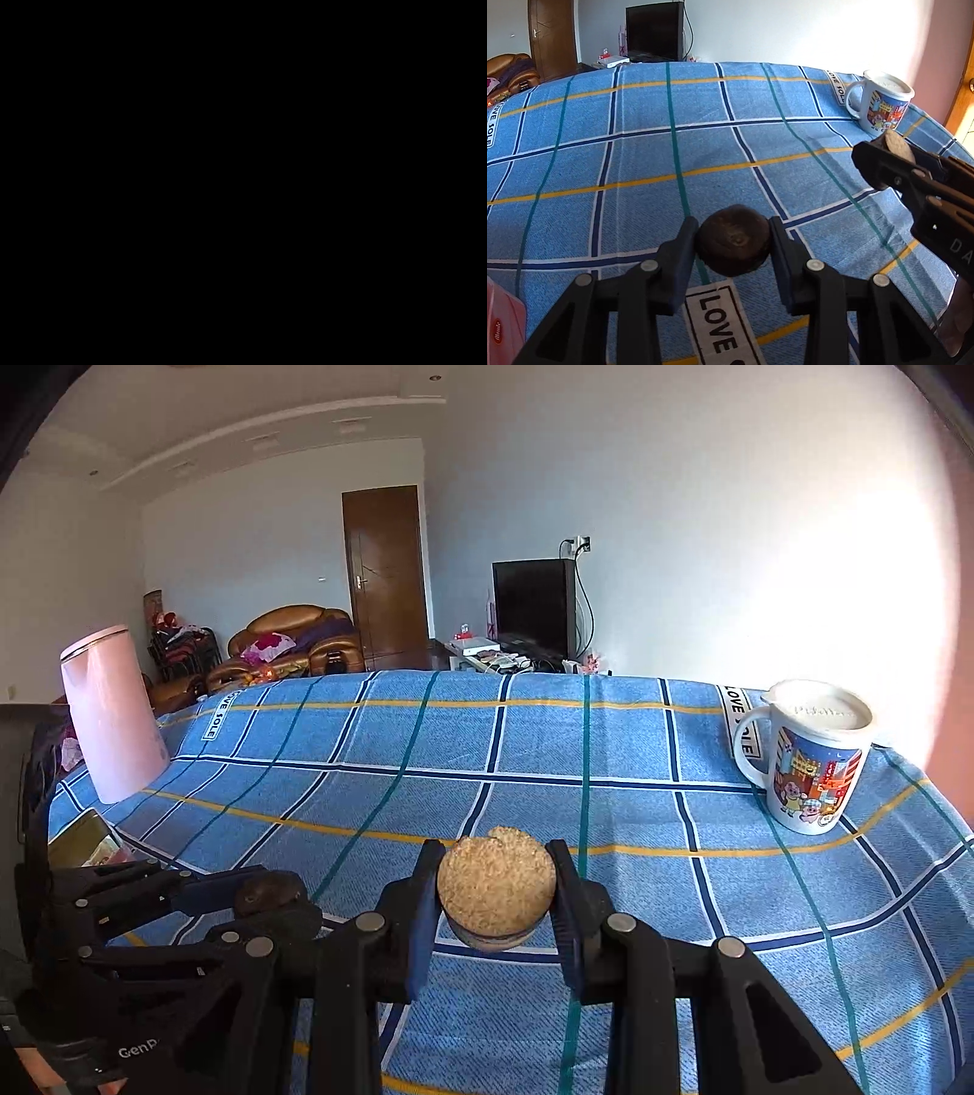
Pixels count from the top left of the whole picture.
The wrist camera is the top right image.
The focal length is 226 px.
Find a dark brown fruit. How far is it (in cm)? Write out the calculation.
Location: (734, 240)
Endpoints: (697, 253), (770, 229)
Size in the image = sqrt((770 - 697)^2 + (253 - 229)^2) = 77 px
Real size ≈ 3.8 cm
Depth = focal length * real size / size in the image = 226 * 3.8 / 77 = 11.2 cm
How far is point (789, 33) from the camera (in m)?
1.029
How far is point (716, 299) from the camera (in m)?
0.127
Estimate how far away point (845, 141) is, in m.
0.296
